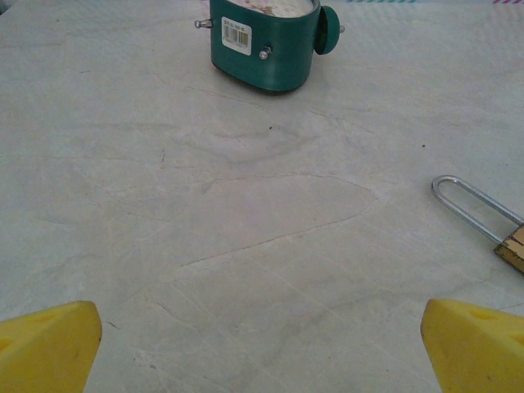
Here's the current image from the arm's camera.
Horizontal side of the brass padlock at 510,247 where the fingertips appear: left
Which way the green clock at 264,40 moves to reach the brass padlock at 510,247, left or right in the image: right.
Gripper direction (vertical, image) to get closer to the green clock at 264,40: up.
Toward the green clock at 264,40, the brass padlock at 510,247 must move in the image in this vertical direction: up.
